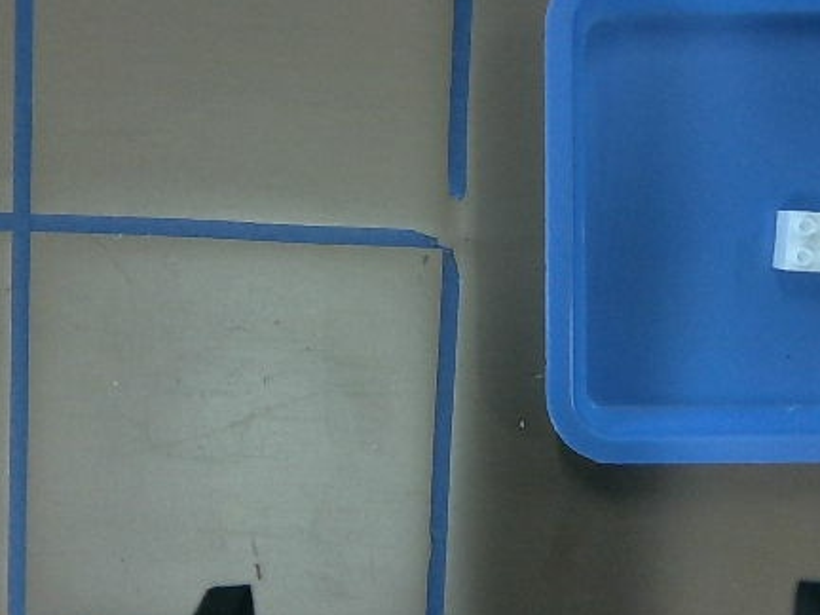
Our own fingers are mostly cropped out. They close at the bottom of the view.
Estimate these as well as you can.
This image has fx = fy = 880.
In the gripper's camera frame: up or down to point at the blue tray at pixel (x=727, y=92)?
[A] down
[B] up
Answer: B
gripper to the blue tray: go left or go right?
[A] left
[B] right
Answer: B
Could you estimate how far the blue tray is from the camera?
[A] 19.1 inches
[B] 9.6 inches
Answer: A
